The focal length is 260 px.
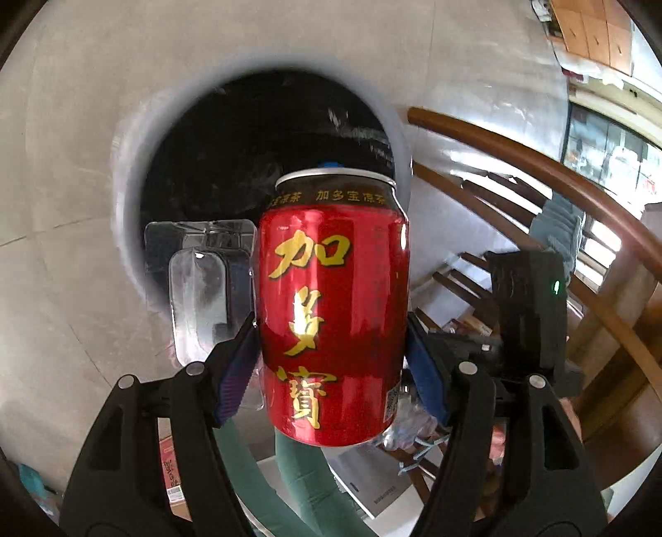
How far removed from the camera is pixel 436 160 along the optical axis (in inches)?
23.56

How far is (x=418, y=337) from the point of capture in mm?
98

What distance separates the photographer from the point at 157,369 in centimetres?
40.3

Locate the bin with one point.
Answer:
[124,165]

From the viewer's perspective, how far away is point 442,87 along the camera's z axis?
1.555 ft

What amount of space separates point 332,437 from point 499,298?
0.131m

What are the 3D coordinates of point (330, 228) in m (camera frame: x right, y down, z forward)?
(-0.001, -0.010, 0.079)

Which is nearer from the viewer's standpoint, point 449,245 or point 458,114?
point 458,114

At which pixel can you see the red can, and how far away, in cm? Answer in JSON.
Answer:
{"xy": [333, 306], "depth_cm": 8.1}

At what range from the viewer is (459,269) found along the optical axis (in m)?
1.027

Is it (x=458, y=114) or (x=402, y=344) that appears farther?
(x=458, y=114)

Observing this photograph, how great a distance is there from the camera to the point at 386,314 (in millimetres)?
89

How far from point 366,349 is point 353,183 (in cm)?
5.8

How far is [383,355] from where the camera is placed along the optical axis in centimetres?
8.9

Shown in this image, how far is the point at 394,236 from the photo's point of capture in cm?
8.8

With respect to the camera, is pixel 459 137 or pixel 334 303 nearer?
pixel 334 303

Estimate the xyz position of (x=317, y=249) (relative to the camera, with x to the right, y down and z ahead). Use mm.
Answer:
(-5, -3, 80)

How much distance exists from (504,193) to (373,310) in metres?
1.096

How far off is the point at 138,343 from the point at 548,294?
0.548 meters
